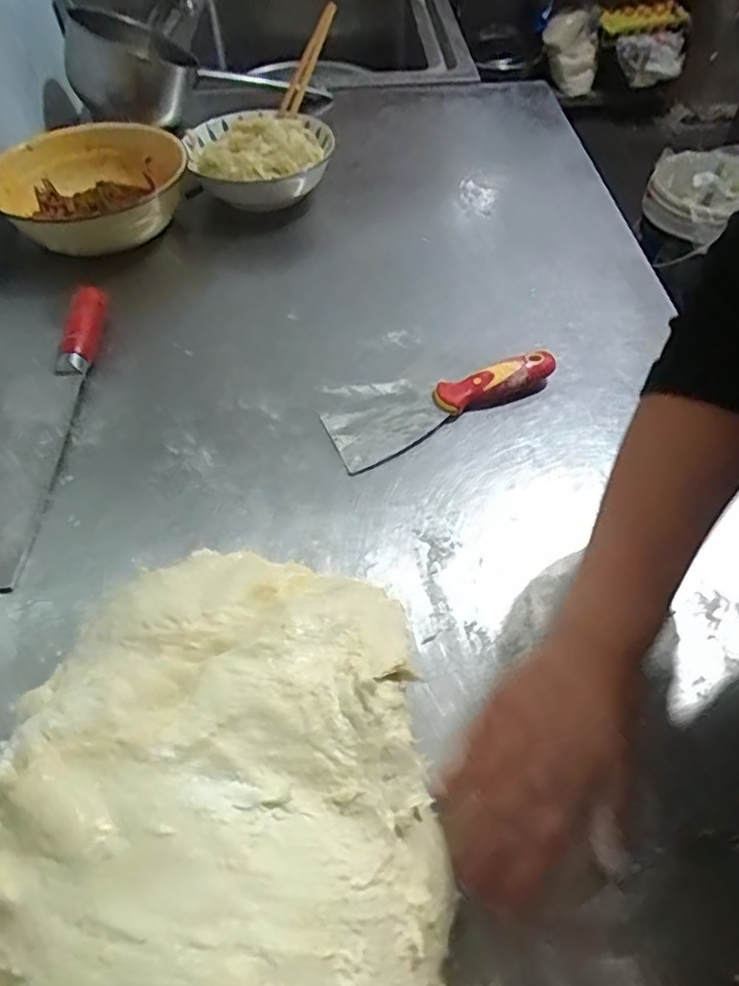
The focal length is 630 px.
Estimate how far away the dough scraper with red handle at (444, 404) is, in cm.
53.0
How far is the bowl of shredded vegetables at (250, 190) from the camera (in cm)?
74.2
